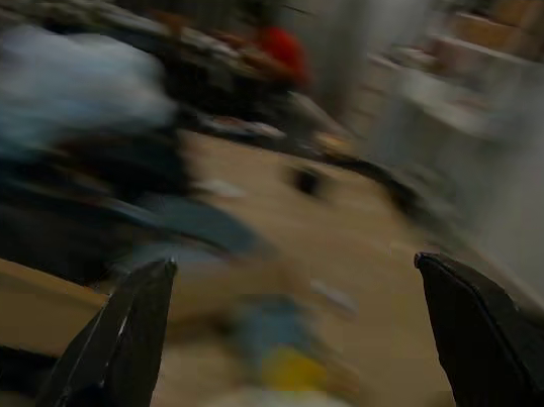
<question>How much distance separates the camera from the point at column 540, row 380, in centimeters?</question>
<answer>6.5 centimeters</answer>
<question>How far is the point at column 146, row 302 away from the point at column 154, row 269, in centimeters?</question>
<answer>1.1 centimeters</answer>
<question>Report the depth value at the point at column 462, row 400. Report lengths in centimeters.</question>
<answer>8.3 centimeters</answer>
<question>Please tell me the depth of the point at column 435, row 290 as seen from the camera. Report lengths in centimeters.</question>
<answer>9.9 centimeters</answer>
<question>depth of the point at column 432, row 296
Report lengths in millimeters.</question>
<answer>101 millimeters</answer>
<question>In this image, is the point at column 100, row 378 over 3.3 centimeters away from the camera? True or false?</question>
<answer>true</answer>
